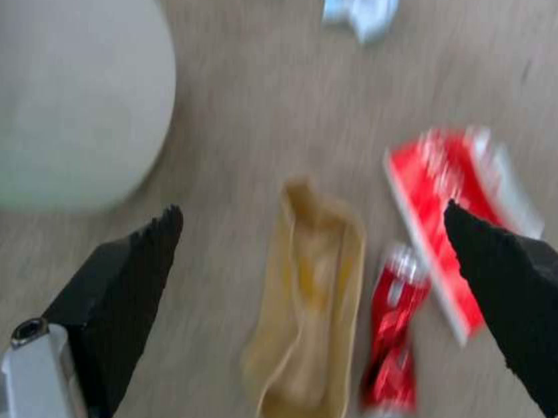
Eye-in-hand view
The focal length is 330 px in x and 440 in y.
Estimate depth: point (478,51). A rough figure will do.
Approximately 39 centimetres.
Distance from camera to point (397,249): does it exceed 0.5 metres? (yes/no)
No.
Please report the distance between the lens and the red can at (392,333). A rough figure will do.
Approximately 31 centimetres.
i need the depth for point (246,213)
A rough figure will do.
Approximately 38 centimetres.
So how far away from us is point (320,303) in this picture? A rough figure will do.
Approximately 35 centimetres.
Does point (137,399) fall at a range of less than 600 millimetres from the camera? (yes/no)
Yes.
